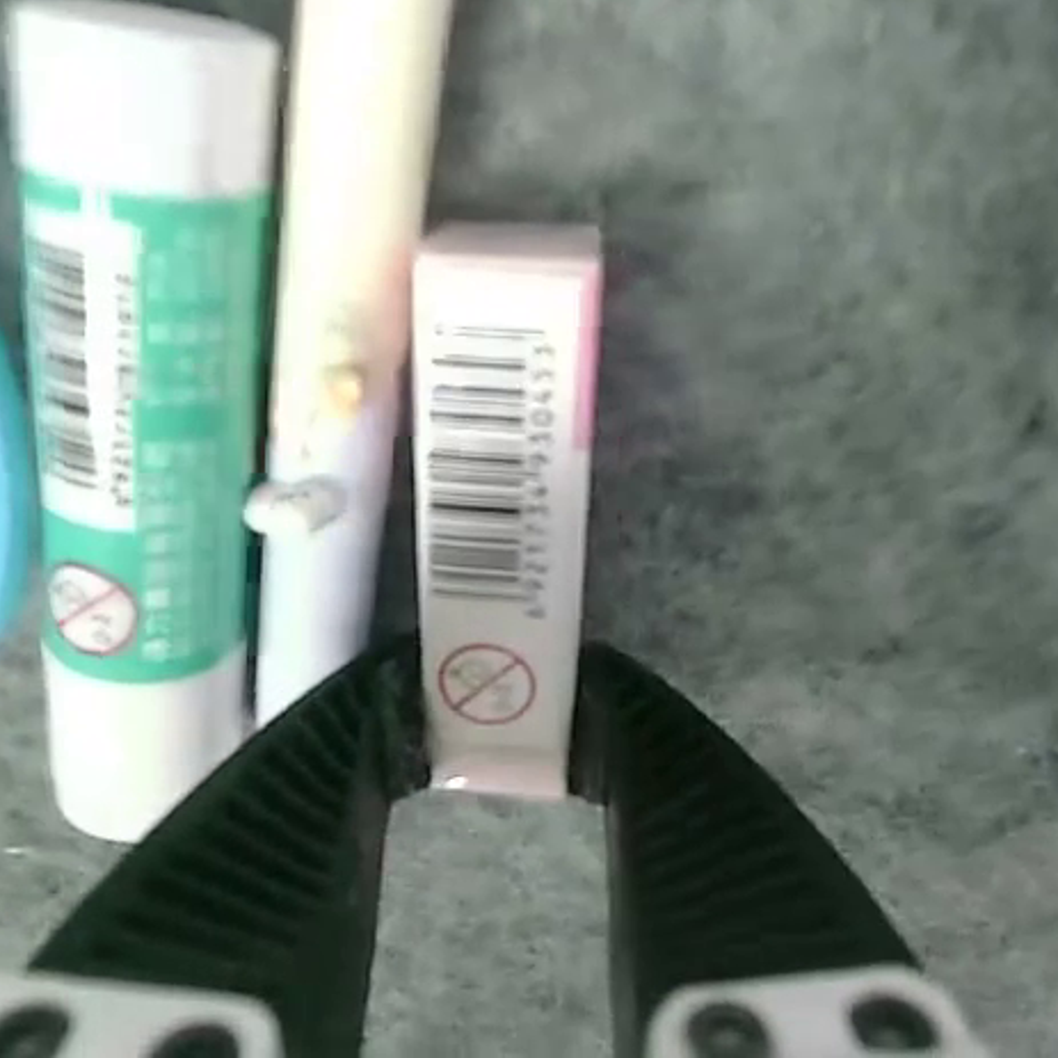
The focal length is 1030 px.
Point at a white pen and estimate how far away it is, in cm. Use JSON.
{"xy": [343, 305], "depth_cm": 9.2}
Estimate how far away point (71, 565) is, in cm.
9.8
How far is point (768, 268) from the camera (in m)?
0.100
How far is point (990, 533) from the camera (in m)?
0.112
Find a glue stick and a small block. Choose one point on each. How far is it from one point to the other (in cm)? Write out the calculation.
Glue stick: at (140, 398), depth ≈ 9.0 cm
Small block: at (508, 465), depth ≈ 9.3 cm
Offset across the image ≈ 3.2 cm
Depth offset = 9.3 - 9.0 = 0.3 cm
Total distance = √(offset across the image² + depth offset²) = √(3.2² + 0.3²) = 3.2 cm
